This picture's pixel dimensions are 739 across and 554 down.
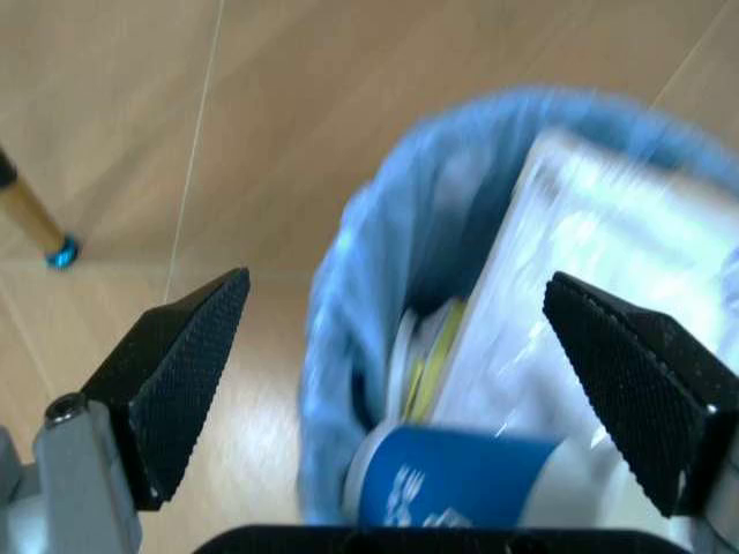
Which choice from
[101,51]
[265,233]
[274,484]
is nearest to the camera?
[274,484]

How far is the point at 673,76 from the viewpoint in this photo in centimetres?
53.4

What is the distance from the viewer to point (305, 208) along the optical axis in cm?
46.3

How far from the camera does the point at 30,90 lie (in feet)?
1.67

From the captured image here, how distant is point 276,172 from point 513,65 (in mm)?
352

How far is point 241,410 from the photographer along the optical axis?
1.293ft

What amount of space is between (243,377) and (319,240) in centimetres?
14.5

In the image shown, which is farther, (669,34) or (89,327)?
(669,34)

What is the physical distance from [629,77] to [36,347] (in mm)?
792

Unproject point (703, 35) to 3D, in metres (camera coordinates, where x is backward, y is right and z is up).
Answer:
(-0.555, 0.495, 0.268)

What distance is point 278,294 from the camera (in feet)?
1.41

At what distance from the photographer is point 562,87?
1.725 feet

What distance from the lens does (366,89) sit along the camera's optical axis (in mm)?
518

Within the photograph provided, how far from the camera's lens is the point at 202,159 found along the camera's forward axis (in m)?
0.48

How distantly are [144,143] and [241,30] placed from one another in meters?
0.18

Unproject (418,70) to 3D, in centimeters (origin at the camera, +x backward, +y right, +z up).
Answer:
(-52.8, 7.2, 21.8)

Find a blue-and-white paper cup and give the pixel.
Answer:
[455, 498]

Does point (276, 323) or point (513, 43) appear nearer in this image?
point (276, 323)
